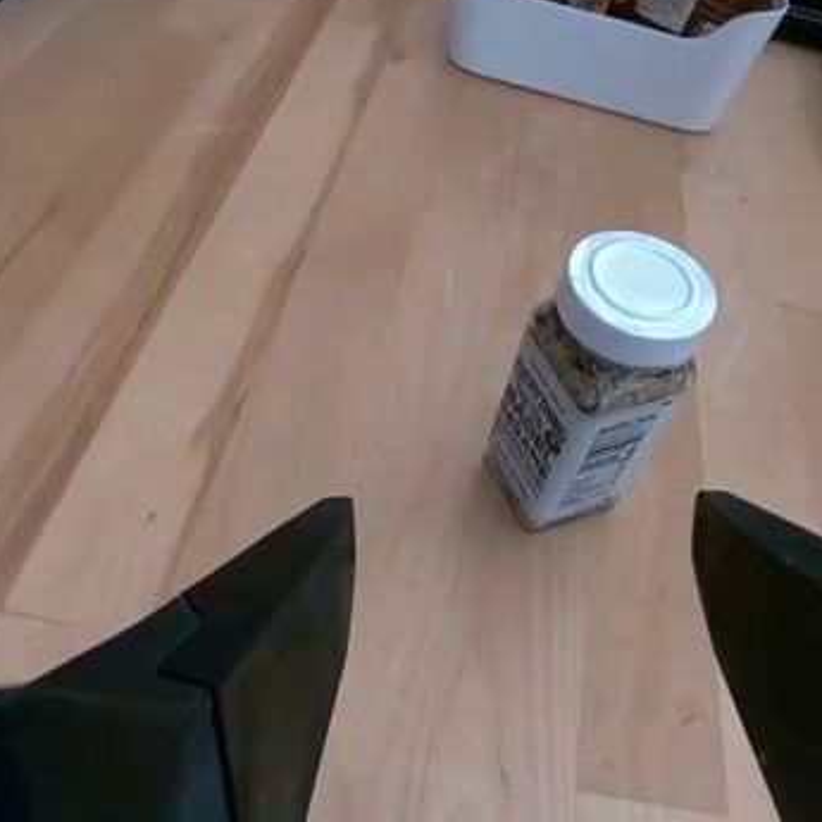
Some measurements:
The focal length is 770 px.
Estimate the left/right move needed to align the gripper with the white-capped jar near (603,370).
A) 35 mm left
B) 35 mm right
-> B
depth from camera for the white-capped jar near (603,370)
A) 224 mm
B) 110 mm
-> A
